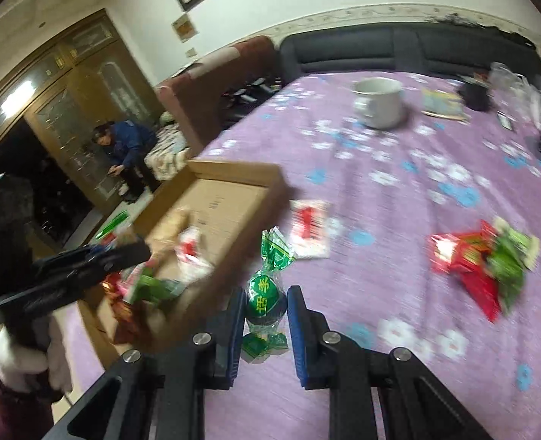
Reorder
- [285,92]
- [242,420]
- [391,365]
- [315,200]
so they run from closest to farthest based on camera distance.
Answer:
1. [391,365]
2. [242,420]
3. [315,200]
4. [285,92]

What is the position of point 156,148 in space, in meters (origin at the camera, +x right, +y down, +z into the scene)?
(-1.127, -0.728, 2.062)

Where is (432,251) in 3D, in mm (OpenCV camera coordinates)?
(142, 26, 169)

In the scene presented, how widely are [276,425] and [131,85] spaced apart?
3568 millimetres

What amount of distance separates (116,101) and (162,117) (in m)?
0.82

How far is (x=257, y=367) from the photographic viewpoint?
0.16 metres

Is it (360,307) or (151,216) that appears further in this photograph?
(151,216)

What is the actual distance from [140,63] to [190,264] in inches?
139.80

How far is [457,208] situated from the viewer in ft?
0.59

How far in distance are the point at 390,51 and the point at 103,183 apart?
3250 millimetres

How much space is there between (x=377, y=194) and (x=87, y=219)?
380.4 centimetres

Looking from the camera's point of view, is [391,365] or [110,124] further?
[110,124]

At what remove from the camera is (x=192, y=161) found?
370 mm

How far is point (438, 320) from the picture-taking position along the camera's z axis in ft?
0.43

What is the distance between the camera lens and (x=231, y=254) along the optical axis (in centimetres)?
22.4

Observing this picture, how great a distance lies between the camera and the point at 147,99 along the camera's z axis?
2626 millimetres

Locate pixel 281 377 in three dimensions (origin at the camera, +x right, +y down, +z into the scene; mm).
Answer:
(9, 120, 151)

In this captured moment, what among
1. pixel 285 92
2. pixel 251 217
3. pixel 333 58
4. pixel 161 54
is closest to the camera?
pixel 251 217

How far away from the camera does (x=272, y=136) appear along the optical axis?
0.40 metres

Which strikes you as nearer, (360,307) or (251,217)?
(360,307)

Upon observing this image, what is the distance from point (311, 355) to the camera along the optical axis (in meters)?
0.07

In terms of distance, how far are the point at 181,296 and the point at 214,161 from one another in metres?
0.20

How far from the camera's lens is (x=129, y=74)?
2300 millimetres
